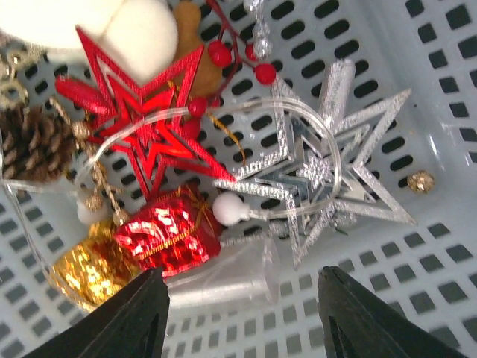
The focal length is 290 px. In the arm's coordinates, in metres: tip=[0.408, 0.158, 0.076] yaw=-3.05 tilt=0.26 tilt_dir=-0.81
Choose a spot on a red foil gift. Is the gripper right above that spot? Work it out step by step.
Red foil gift: pixel (173, 234)
Going straight down, the gripper lands at: (262, 212)
Error right in the image ≈ -0.039 m
Error up in the image ≈ -0.003 m
Image right, in the arm's axes = (cos(yaw), sin(yaw)) = (cos(-3.05), sin(-3.05)) = (-0.996, -0.091)
Image up, in the arm's axes = (-sin(yaw), cos(yaw)) = (0.091, -0.996)
Move = error right × image right + error up × image up = -0.039 × (-0.996, -0.091) + (-0.003) × (0.091, -0.996) = (0.039, 0.007) m
New position = tip + move = (0.408, 0.158) + (0.039, 0.007) = (0.447, 0.165) m
Length of the move = √(0.039² + 0.007²) = 0.040 m
Lined up (within 0.02 m)? 0.040 ≥ 0.02, so no
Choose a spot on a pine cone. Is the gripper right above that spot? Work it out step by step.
Pine cone: pixel (39, 139)
Going straight down, the gripper lands at: (262, 212)
Error right in the image ≈ -0.104 m
Error up in the image ≈ 0.041 m
Image right, in the arm's axes = (cos(yaw), sin(yaw)) = (cos(-3.05), sin(-3.05)) = (-0.996, -0.091)
Image up, in the arm's axes = (-sin(yaw), cos(yaw)) = (0.091, -0.996)
Move = error right × image right + error up × image up = -0.104 × (-0.996, -0.091) + 0.041 × (0.091, -0.996) = (0.107, -0.031) m
New position = tip + move = (0.408, 0.158) + (0.107, -0.031) = (0.515, 0.127) m
Length of the move = √(0.107² + (-0.031)²) = 0.111 m
Lined up (within 0.02 m)? 0.111 ≥ 0.02, so no
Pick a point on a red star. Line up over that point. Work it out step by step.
Red star: pixel (131, 102)
Going straight down, the gripper lands at: (262, 212)
Error right in the image ≈ -0.057 m
Error up in the image ≈ 0.057 m
Image right, in the arm's axes = (cos(yaw), sin(yaw)) = (cos(-3.05), sin(-3.05)) = (-0.996, -0.091)
Image up, in the arm's axes = (-sin(yaw), cos(yaw)) = (0.091, -0.996)
Move = error right × image right + error up × image up = -0.057 × (-0.996, -0.091) + 0.057 × (0.091, -0.996) = (0.062, -0.052) m
New position = tip + move = (0.408, 0.158) + (0.062, -0.052) = (0.470, 0.106) m
Length of the move = √(0.062² + (-0.052)²) = 0.081 m
Already lined up (within 0.02 m)? 0.081 ≥ 0.02, so no
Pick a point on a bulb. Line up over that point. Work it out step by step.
Bulb: pixel (229, 209)
Going straight down, the gripper lands at: (262, 212)
Error right in the image ≈ -0.017 m
Error up in the image ≈ 0.004 m
Image right, in the arm's axes = (cos(yaw), sin(yaw)) = (cos(-3.05), sin(-3.05)) = (-0.996, -0.091)
Image up, in the arm's axes = (-sin(yaw), cos(yaw)) = (0.091, -0.996)
Move = error right × image right + error up × image up = -0.017 × (-0.996, -0.091) + 0.004 × (0.091, -0.996) = (0.017, -0.002) m
New position = tip + move = (0.408, 0.158) + (0.017, -0.002) = (0.425, 0.156) m
Length of the move = √(0.017² + (-0.002)²) = 0.017 m
Already lined up (within 0.02 m)? 0.017 < 0.02, so yes
